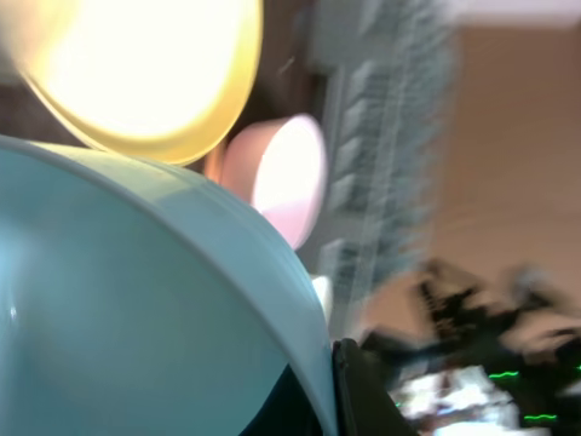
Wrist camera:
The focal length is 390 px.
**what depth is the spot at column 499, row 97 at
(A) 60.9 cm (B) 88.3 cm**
B

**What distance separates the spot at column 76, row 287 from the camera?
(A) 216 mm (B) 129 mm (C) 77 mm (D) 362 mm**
B

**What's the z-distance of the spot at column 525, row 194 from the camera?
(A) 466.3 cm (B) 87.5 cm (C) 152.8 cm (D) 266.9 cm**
B

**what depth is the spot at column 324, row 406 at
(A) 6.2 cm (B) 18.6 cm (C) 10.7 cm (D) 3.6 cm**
A

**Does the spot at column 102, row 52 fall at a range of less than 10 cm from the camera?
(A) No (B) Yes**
A

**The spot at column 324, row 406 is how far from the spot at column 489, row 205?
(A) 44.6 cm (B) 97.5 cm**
B

